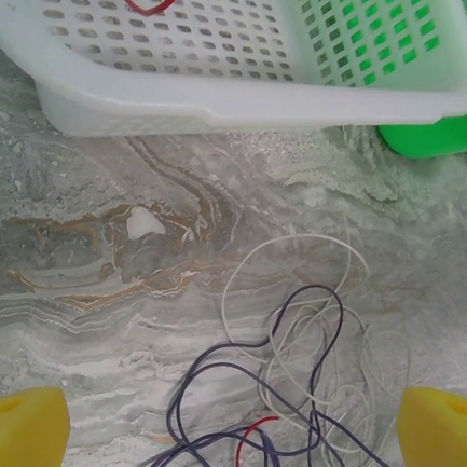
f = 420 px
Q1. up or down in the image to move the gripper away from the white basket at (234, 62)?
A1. down

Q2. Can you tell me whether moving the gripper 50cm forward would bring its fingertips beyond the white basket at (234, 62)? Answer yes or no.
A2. yes

